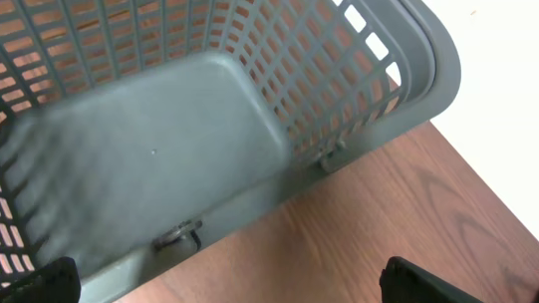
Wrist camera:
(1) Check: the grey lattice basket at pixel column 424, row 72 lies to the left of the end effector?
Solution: No
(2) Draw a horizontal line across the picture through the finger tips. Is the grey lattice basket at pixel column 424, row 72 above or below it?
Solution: Above
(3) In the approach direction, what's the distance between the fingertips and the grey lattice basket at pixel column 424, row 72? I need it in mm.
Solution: About 180 mm
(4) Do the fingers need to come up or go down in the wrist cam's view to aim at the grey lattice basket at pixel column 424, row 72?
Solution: Up
